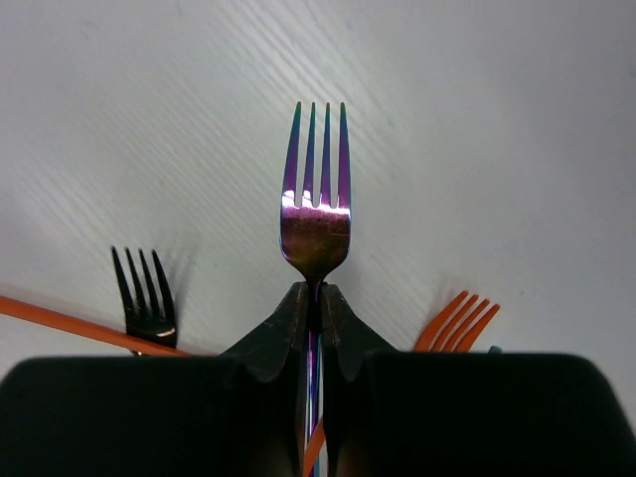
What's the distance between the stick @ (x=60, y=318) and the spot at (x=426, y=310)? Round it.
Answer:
around 7in
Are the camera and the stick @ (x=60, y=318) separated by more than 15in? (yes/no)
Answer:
no
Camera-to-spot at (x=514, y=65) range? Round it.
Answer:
around 6in
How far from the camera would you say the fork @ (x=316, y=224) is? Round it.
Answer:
around 5in
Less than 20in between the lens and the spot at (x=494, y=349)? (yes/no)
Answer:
yes
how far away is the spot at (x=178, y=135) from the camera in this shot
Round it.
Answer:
around 7in
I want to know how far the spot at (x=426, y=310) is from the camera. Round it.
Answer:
around 7in
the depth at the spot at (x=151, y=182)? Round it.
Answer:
around 7in
